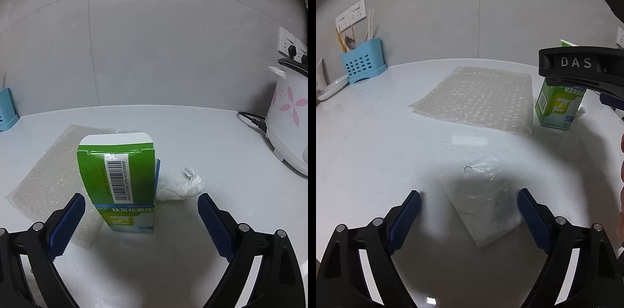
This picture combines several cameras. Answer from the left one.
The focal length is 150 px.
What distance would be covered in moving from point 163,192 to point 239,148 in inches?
7.52

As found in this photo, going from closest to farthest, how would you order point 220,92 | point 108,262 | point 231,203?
point 108,262, point 231,203, point 220,92

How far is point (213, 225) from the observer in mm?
86

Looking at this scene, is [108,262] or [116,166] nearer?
[116,166]

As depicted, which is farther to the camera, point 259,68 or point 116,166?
point 259,68

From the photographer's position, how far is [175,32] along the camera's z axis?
0.260 metres

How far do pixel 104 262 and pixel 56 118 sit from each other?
37.2cm

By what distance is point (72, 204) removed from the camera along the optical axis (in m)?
0.089

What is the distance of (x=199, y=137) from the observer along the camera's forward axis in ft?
0.964

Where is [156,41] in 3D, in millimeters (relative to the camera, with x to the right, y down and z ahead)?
(10, -254, 276)

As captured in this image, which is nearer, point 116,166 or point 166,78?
point 116,166

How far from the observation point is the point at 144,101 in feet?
1.248

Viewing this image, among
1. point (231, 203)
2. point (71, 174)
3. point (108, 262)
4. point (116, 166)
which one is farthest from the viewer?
point (71, 174)

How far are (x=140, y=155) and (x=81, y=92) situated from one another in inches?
14.37

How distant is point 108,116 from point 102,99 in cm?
6.8

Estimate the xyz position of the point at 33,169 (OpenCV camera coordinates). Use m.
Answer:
(-0.217, 0.029, 0.210)

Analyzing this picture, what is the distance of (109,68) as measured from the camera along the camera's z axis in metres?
0.315

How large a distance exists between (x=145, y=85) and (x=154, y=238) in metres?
0.332

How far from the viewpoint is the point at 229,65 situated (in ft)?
1.011

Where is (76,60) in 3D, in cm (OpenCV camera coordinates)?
(-18.9, -23.3, 28.8)

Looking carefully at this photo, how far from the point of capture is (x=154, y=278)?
0.116 metres

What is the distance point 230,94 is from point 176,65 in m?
0.173

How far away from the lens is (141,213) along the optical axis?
0.116m
